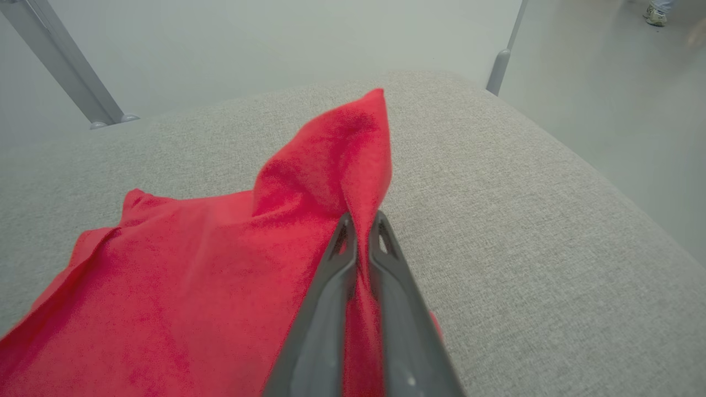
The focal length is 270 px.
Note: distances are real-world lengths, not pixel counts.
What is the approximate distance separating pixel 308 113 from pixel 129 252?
20.6cm

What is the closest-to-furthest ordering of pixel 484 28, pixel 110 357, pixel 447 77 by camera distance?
pixel 110 357, pixel 447 77, pixel 484 28

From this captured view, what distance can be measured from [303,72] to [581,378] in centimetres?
65.9

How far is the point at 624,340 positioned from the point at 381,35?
0.66 m

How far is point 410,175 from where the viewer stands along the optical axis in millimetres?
230

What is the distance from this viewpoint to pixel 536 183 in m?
0.23

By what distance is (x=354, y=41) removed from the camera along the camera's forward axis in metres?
0.61

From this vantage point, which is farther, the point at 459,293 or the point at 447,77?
the point at 447,77

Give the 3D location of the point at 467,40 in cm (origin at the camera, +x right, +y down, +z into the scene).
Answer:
(28.9, -40.0, 68.5)

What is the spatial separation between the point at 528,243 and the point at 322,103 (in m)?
0.25

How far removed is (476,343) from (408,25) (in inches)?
26.46

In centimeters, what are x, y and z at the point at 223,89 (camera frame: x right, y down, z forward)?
(-28.7, -23.8, 59.5)

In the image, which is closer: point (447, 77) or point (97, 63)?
point (447, 77)

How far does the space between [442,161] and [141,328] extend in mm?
238

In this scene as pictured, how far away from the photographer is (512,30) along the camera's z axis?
700mm

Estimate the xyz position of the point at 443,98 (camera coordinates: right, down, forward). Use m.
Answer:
(0.106, -0.118, 0.324)

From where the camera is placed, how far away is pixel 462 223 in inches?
7.77

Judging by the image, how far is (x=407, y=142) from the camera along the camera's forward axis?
260mm

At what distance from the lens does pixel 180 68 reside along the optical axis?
0.54 meters

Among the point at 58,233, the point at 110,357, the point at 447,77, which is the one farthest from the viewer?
the point at 447,77

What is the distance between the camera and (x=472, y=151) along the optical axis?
252mm

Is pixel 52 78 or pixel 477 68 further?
pixel 477 68

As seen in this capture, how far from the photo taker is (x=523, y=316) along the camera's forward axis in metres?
0.16
